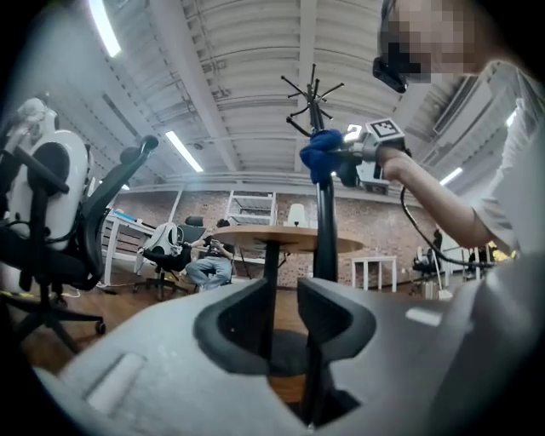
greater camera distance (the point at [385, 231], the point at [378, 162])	The point at [385, 231]
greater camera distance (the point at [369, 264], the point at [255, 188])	The point at [255, 188]
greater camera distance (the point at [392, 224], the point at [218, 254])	The point at [392, 224]
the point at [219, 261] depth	1.5 m
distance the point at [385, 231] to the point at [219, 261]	3.6 m
